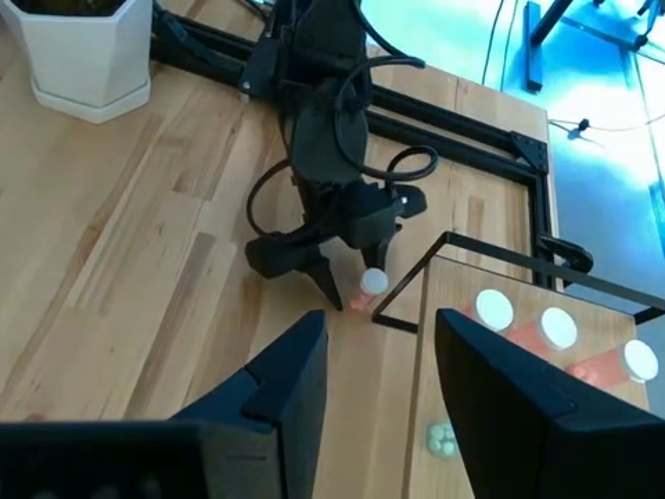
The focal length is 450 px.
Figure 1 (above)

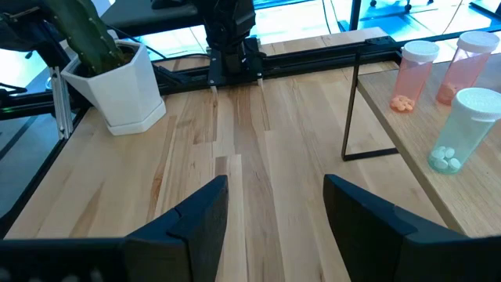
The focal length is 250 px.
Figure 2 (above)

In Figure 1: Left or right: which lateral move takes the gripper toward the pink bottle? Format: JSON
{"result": "right"}
